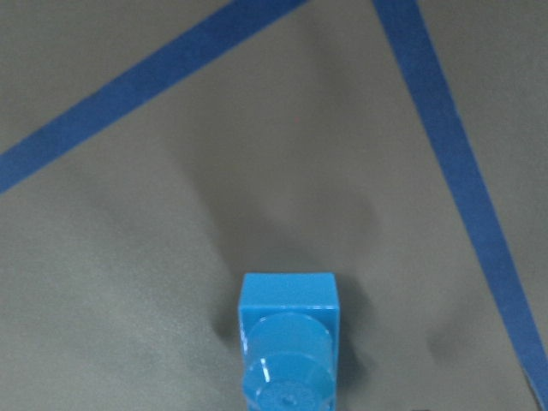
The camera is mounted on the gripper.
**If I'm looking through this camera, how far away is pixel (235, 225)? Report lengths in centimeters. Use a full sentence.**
The camera is separated from pixel (235, 225) by 13.9cm.

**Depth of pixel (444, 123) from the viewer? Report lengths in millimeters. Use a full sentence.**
In camera coordinates, pixel (444, 123) has a depth of 121mm.

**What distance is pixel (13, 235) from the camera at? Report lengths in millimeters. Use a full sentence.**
In this image, the depth of pixel (13, 235) is roughly 144mm.

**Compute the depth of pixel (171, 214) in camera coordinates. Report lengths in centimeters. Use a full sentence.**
From the viewpoint of this photo, pixel (171, 214) is 13.8cm away.

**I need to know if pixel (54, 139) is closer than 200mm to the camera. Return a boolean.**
True

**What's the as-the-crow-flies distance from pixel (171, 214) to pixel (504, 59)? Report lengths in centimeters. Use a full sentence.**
From pixel (171, 214) to pixel (504, 59) it is 11.3cm.

